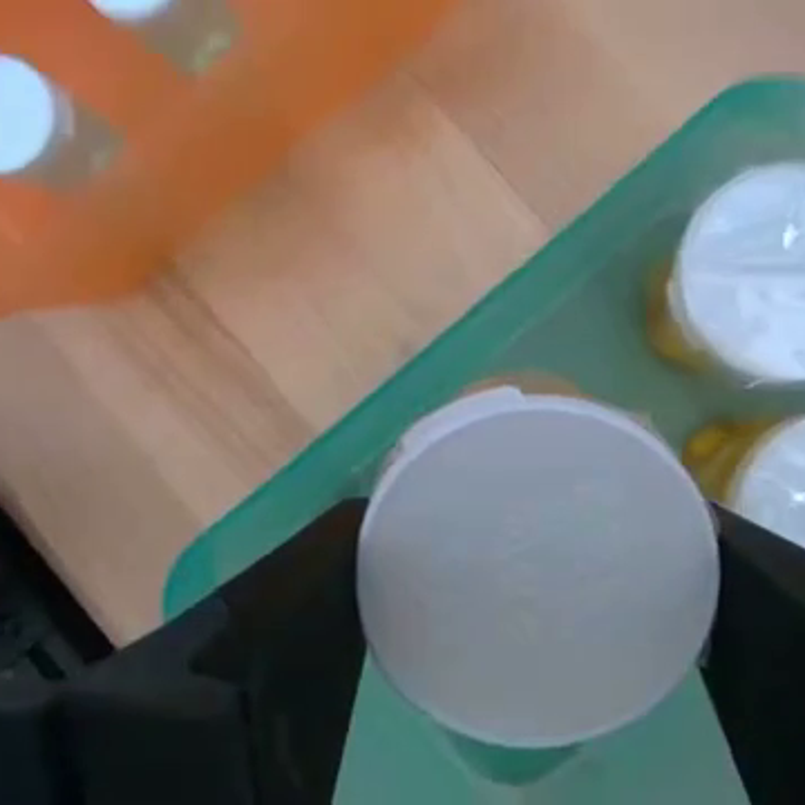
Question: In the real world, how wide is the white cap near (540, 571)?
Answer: about 44 millimeters

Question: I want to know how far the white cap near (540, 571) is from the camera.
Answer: about 87 millimeters

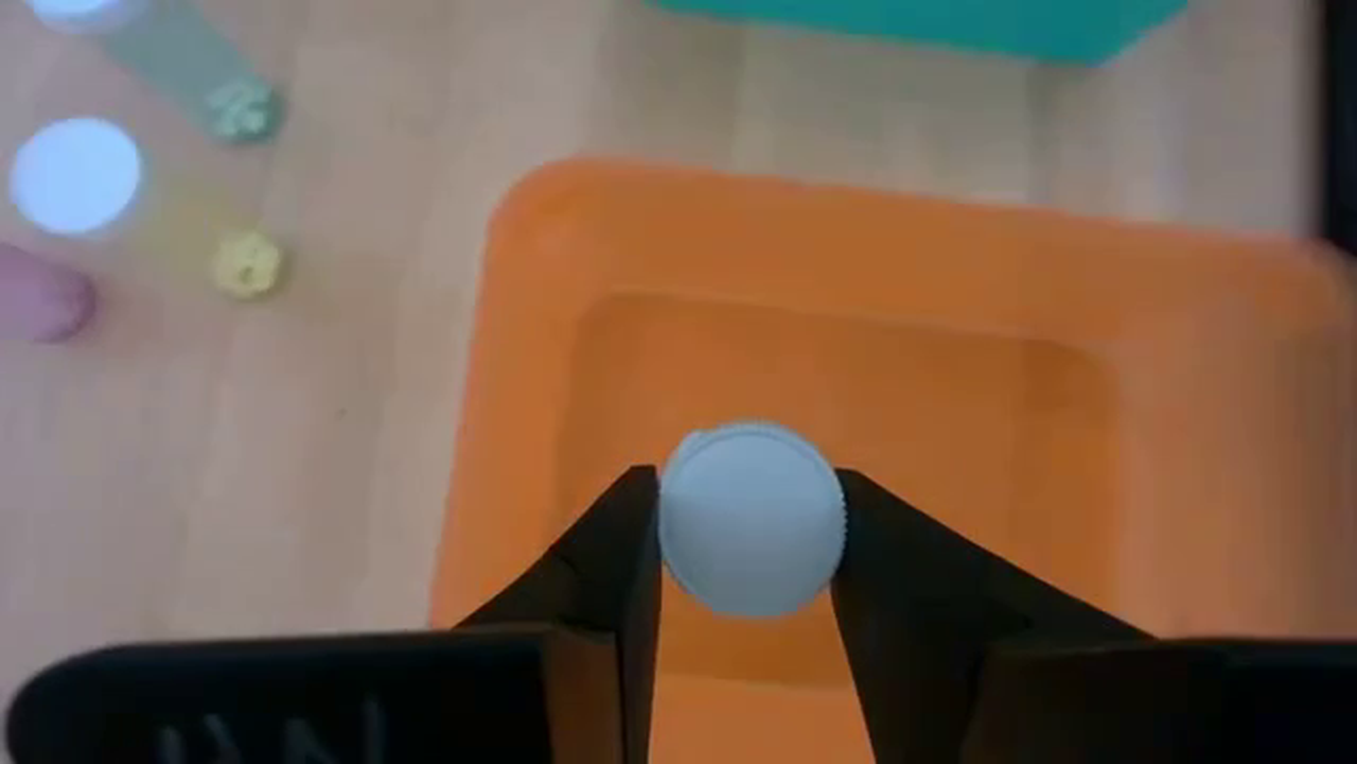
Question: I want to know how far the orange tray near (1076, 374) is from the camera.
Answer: about 214 millimeters

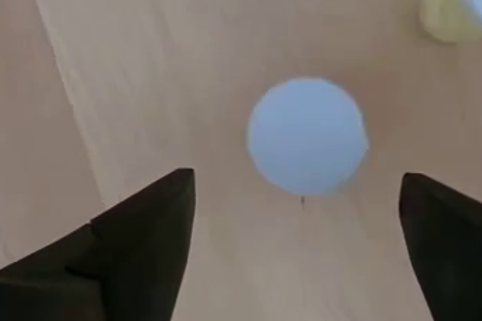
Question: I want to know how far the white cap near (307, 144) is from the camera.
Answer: about 105 millimeters

